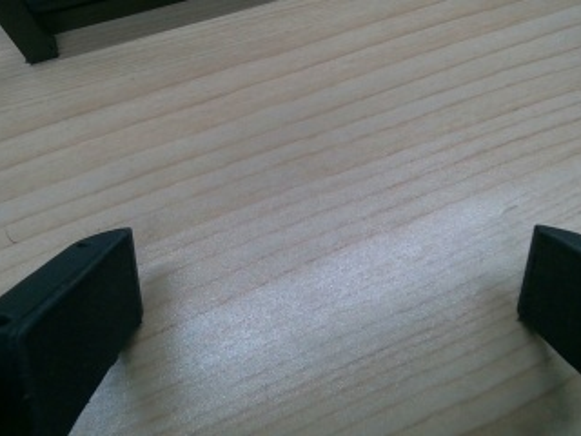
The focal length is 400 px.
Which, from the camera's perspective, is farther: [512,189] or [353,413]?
[512,189]

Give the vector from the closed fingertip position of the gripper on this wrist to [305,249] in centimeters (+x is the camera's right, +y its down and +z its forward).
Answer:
(-0.4, 0.1, -0.5)

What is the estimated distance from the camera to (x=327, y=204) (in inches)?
4.50

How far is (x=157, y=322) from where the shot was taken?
100 mm

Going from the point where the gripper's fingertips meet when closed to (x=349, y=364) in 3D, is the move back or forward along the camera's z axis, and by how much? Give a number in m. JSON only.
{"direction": "back", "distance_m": 0.018}

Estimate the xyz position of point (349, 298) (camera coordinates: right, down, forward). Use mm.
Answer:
(15, 21, 103)

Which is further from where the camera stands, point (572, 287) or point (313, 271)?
point (313, 271)

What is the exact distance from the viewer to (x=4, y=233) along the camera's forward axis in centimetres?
11.0

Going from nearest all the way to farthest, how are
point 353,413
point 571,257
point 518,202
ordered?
point 571,257, point 353,413, point 518,202

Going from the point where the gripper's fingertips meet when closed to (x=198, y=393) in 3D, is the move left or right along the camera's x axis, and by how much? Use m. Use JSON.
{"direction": "left", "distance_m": 0.030}

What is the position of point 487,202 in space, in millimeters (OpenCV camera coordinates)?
(57, -4, 114)

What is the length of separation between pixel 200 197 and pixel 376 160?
0.054 metres

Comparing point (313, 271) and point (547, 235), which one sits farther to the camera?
point (313, 271)

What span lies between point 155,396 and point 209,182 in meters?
0.059

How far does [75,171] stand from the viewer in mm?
118

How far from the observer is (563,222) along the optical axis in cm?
11.2

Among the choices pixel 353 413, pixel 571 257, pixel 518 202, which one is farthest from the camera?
pixel 518 202

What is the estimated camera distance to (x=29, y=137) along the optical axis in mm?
124

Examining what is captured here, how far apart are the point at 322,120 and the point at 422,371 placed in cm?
7.8

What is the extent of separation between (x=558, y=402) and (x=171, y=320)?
0.095 metres

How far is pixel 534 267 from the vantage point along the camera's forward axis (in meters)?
0.079

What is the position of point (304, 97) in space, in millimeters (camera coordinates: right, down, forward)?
(4, -40, 130)

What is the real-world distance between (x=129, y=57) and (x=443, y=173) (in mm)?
113

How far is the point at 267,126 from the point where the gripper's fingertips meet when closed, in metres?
0.042

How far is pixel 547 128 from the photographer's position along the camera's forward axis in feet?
0.410

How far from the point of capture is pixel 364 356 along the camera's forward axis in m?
0.097
